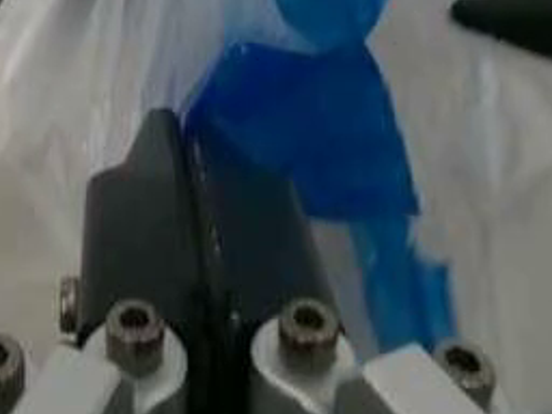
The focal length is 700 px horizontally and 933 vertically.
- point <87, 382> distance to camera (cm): 7.7
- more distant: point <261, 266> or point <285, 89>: point <285, 89>
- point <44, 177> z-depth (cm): 22.3
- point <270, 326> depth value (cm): 9.6
